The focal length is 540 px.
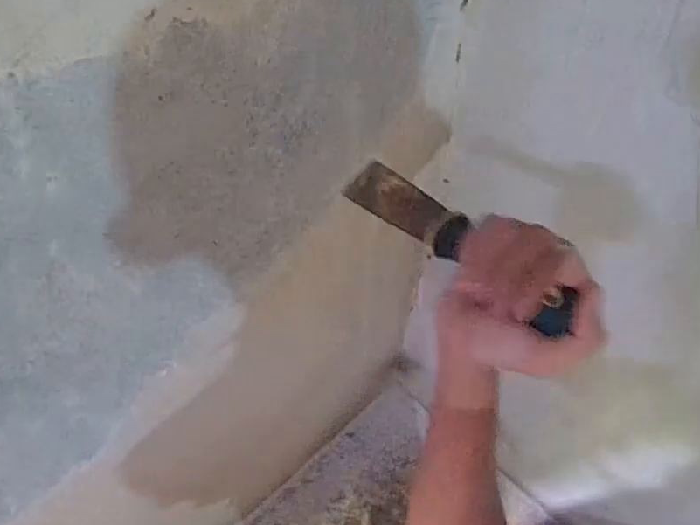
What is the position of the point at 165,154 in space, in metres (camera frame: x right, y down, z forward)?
(-0.105, -0.062, 0.290)

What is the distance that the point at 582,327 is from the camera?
0.28 m

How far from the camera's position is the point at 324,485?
1453 mm

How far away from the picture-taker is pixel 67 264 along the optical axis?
0.28 metres

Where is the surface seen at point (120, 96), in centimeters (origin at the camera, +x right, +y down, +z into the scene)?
(-11.1, -8.1, 23.6)

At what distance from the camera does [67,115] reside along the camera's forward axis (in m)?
0.22

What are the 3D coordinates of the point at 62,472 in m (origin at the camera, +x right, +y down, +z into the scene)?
(-0.261, 0.208, 0.429)

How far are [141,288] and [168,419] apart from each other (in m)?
0.25

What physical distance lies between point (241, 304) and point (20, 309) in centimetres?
24.4

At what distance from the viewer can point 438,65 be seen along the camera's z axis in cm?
50.3

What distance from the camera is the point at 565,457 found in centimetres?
103.9

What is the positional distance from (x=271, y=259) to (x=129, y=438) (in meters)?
0.24

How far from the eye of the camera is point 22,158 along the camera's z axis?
0.692 ft

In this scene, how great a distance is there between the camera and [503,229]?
300 mm

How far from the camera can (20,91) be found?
18.9 centimetres
